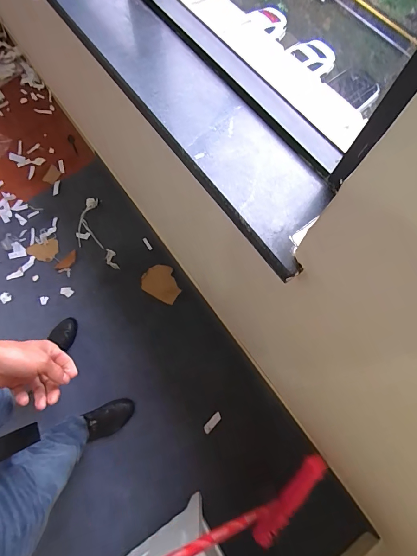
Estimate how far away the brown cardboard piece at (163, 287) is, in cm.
145.1
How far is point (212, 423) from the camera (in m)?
1.235
